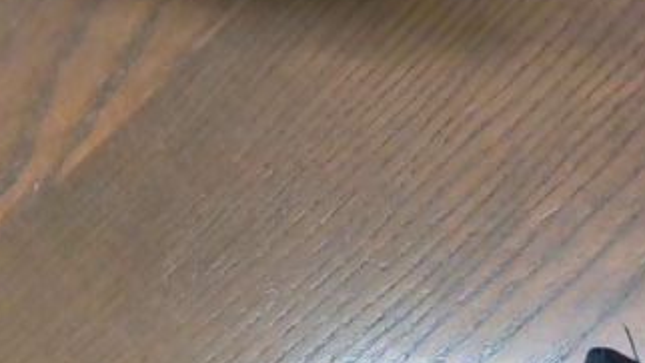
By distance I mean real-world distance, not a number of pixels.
* **measured distance the point at (639, 179) to the point at (421, 123):** 3 inches.
* **the point at (217, 311) depth estimate:** 10 inches.
* **the point at (245, 239) camera depth:** 9 inches.
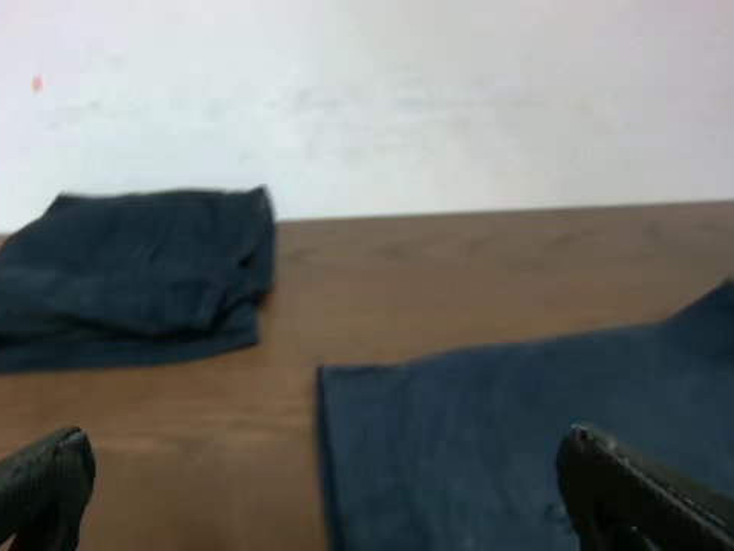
* **measured distance the point at (690, 219) to the point at (266, 366):** 24 inches.
* **the point at (627, 380) depth estimate:** 14 inches.
* **the point at (727, 221) camera depth:** 27 inches.
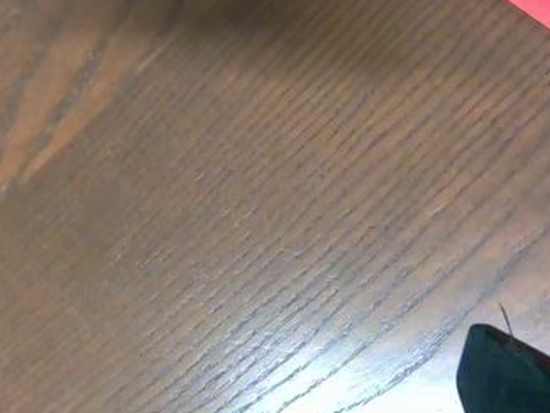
* **measured distance the point at (56, 330) to the point at (435, 246):** 7 inches.
* **the point at (222, 222) depth estimate:** 9 inches.
* **the point at (95, 151) camera depth:** 9 inches.
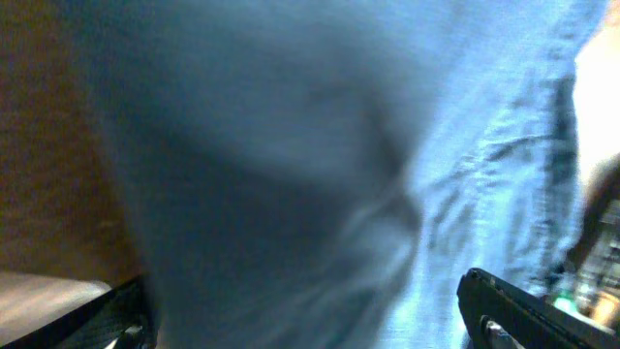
* **measured distance the point at (24, 289) to the point at (543, 76):** 12 inches.
* **the point at (543, 76) depth estimate:** 9 inches.
* **the point at (480, 294) camera depth:** 3 inches.
